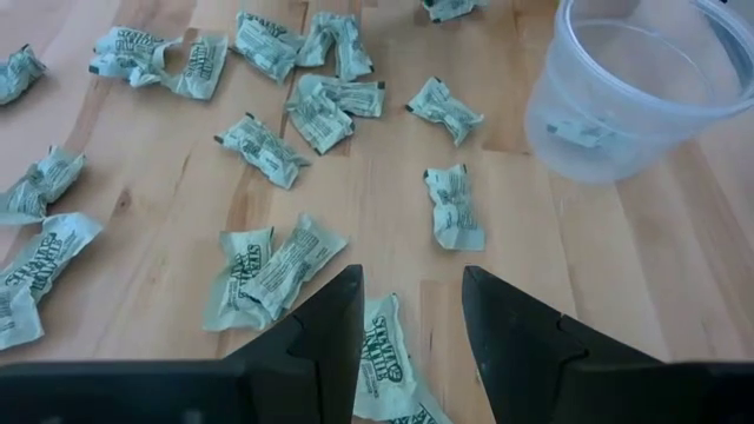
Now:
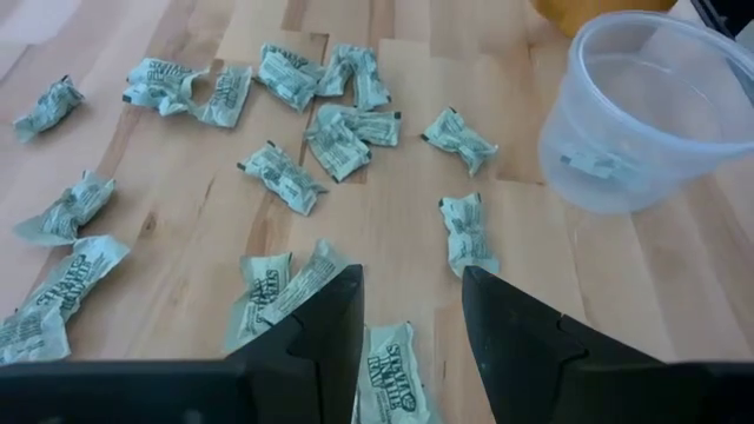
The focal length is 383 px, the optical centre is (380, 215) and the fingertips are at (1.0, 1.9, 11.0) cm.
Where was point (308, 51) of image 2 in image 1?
[286, 19]
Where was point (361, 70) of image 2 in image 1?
[342, 38]
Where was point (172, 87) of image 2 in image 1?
[143, 57]
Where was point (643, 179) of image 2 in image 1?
[629, 146]
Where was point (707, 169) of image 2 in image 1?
[692, 133]
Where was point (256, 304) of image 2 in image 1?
[237, 279]
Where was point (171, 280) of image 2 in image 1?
[148, 258]
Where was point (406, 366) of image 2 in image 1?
[392, 337]
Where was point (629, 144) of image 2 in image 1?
[616, 111]
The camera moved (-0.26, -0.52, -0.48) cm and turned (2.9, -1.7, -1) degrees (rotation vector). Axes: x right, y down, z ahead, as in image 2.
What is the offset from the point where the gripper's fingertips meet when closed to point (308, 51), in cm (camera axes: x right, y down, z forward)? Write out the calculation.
Same point in image 1: (286, 19)
Lens distortion: small
Corrected for the turn = (286, 19) rotated by (-2.9, 1.7, 1) degrees = (303, 43)
Disparity in y = 43 - 51 = -8 px, too small to triangulate
Estimated depth ≈ 31.5 cm
Right of the camera = (x - centre x) * depth / focal length = (308 - 380) * 31.5 / 383 = -5.9 cm
Down from the camera = (y - centre y) * depth / focal length = (51 - 215) * 31.5 / 383 = -13.5 cm
Offset = (right, down, depth) - fingertips = (-5.9, -13.5, 31.5) - (1.0, 1.9, 11.0) = (-6.9, -15.4, 20.5) cm
Between the fingers? no
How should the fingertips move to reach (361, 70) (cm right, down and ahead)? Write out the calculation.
Same point in image 1: (342, 38)
Lens distortion: small
Corrected for the turn = (342, 38) rotated by (-2.9, 1.7, 1) degrees = (357, 61)
Disparity in y = 61 - 70 = -9 px, too small to triangulate
Estimated depth ≈ 29.0 cm
Right of the camera = (x - centre x) * depth / focal length = (361 - 380) * 29.0 / 383 = -1.4 cm
Down from the camera = (y - centre y) * depth / focal length = (70 - 215) * 29.0 / 383 = -11.0 cm
Offset = (right, down, depth) - fingertips = (-1.4, -11.0, 29.0) - (1.0, 1.9, 11.0) = (-2.4, -12.9, 18.0) cm
Between the fingers? no
